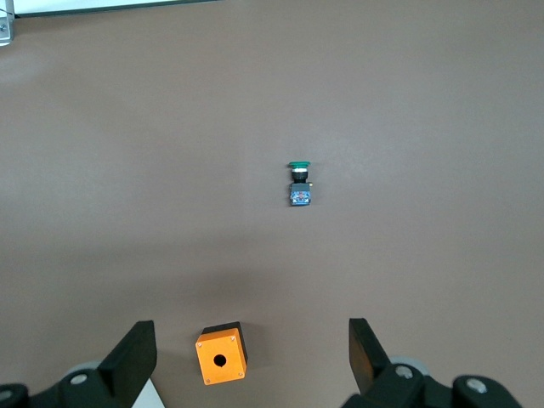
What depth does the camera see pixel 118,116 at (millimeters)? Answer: 614 millimeters
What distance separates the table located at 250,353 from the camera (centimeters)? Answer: 63.1 centimeters
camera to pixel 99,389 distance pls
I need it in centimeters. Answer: 9.8 centimeters
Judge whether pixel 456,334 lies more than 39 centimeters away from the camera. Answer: yes
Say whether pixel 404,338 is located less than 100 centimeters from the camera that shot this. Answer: yes
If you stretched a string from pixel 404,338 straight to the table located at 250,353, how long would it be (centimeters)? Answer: 29.5 centimeters
